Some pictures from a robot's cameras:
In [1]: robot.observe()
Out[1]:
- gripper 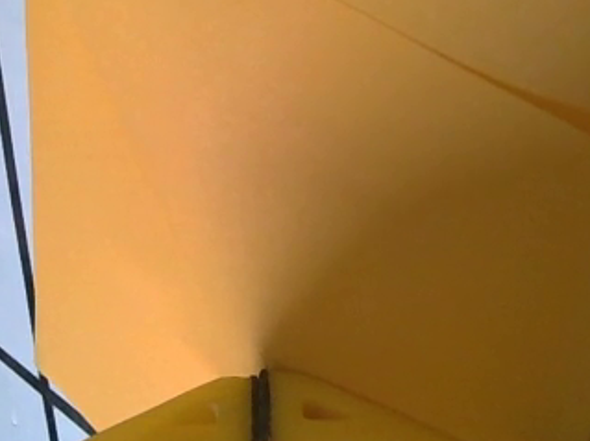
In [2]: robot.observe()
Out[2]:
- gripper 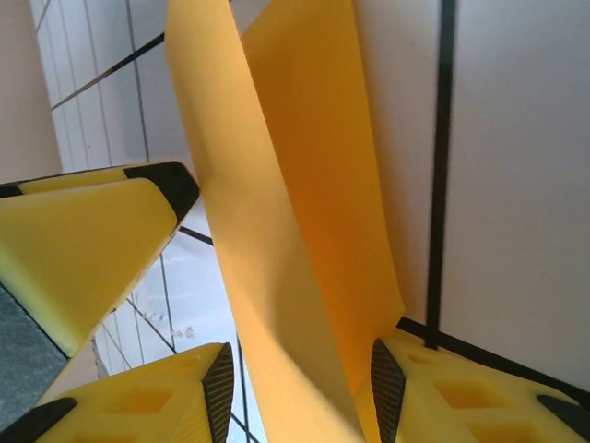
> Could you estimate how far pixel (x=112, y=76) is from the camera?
260 mm
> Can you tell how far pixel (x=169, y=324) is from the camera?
262 mm
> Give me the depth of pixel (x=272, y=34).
114 mm
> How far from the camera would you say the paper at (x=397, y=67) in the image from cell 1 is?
68 mm
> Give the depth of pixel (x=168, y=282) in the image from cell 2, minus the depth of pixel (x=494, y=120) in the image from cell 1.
186 mm
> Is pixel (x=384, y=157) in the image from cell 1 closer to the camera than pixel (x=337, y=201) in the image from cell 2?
yep
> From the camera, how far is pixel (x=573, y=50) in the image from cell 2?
59 mm
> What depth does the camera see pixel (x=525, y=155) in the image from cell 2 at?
67 mm
